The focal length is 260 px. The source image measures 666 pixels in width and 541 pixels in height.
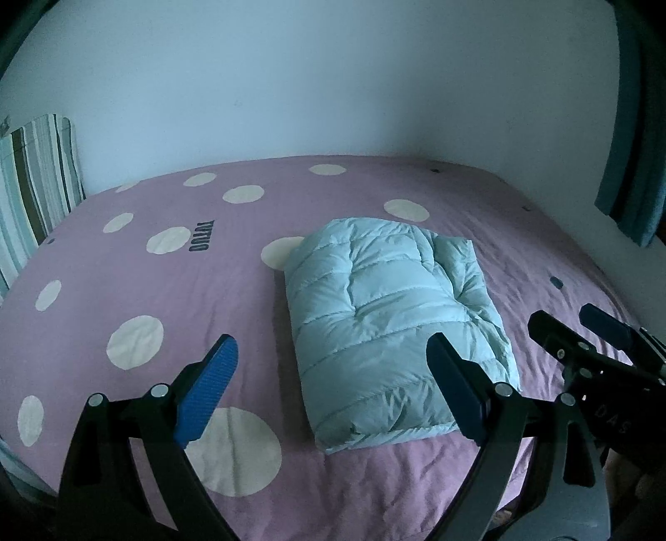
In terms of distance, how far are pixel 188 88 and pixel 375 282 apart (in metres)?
0.823

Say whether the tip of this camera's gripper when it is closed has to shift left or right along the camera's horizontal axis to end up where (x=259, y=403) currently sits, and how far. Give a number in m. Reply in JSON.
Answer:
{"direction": "left", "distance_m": 0.072}

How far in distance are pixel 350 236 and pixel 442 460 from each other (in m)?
0.287

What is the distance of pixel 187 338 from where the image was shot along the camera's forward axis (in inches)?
10.68

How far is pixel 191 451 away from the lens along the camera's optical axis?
17.2 centimetres

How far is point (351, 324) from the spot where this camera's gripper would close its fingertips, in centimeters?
11.7

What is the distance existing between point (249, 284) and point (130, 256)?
279 mm

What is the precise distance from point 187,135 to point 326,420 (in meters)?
0.884

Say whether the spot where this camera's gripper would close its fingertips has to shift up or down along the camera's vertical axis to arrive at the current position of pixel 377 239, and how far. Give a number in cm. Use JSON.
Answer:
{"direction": "up", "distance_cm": 7.7}

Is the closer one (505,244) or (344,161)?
(505,244)

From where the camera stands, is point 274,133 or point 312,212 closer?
point 312,212

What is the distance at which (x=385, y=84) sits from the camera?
64.8 cm

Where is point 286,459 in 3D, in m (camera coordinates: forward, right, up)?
(0.182, -0.041, -0.167)

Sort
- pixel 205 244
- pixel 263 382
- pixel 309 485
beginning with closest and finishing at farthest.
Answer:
1. pixel 309 485
2. pixel 263 382
3. pixel 205 244

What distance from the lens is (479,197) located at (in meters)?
0.626

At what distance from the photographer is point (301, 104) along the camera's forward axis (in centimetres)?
67.1

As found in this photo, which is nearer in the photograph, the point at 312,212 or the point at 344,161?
the point at 312,212

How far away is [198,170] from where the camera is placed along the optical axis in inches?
27.97

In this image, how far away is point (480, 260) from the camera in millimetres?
401

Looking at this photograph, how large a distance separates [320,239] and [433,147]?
73.2 cm

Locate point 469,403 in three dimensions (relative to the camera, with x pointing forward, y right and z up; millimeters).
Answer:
(68, 45, -44)

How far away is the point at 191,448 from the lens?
6.86 inches

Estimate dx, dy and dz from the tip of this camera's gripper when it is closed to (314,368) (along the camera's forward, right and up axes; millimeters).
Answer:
(85, -15, -50)

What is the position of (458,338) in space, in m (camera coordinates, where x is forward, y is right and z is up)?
(0.218, 0.119, -0.063)

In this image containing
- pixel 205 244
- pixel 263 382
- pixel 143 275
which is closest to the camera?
pixel 263 382

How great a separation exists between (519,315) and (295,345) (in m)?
0.320

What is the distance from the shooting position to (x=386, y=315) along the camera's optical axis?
0.247 meters
